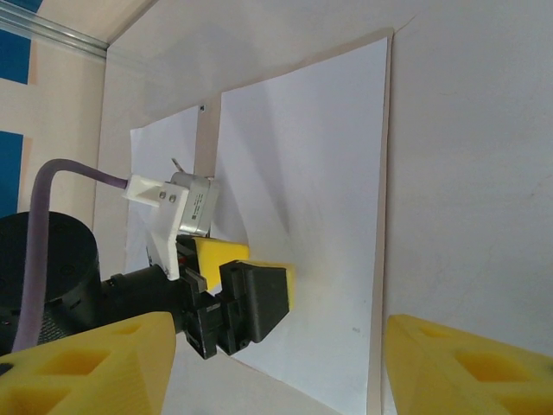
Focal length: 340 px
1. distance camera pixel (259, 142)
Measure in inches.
14.2 inches
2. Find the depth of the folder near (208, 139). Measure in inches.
16.9 inches
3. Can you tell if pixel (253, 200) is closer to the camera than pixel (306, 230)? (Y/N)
N
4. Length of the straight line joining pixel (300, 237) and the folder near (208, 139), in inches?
7.7 inches
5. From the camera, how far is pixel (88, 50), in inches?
31.0 inches
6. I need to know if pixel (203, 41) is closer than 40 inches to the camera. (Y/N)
Y
